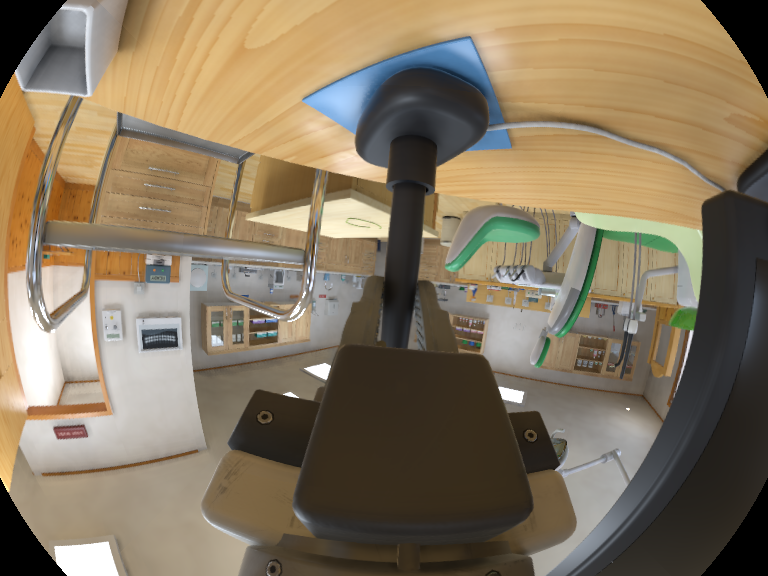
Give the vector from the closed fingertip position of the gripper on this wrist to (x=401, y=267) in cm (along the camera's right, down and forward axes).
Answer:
(0.0, -1.3, -1.7)

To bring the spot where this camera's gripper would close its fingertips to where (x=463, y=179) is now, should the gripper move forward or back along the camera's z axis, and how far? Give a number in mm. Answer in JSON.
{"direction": "forward", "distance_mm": 102}

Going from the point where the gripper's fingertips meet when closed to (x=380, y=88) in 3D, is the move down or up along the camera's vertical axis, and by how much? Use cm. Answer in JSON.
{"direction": "up", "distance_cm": 11.5}

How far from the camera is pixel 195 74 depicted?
0.305ft

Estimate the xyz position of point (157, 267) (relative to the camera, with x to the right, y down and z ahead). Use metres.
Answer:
(-1.412, -0.128, 1.169)

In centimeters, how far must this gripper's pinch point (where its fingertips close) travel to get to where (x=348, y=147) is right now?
15.3

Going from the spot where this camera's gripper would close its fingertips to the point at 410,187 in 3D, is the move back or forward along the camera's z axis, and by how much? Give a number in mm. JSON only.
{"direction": "back", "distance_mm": 20}

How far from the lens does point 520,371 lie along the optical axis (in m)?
4.479

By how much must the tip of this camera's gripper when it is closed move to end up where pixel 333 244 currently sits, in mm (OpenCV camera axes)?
(-933, -796, 4441)

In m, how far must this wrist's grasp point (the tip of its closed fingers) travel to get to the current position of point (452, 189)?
0.206

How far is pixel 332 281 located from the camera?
5.475 meters

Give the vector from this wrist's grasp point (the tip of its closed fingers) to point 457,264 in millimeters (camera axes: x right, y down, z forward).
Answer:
(349, -116, 1057)

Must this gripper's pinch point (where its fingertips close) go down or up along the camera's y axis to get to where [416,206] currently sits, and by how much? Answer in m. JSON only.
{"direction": "up", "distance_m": 0.050}

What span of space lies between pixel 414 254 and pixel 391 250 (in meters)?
0.014

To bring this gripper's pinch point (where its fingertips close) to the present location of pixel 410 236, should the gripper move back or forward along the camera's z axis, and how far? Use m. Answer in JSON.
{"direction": "back", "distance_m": 0.018}

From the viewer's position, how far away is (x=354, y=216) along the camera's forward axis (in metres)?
0.625

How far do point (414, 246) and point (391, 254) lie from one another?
0.015 meters

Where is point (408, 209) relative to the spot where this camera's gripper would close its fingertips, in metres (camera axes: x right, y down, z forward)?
(0.004, -0.048, -0.019)

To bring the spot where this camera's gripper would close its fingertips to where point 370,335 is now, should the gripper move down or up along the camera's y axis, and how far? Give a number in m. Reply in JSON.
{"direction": "down", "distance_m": 0.019}

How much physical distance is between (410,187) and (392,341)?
0.095m
